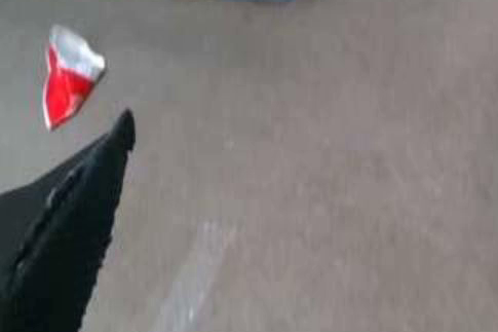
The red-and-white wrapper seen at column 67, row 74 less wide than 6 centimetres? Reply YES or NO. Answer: NO
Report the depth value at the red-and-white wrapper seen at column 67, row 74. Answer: 83.1 centimetres
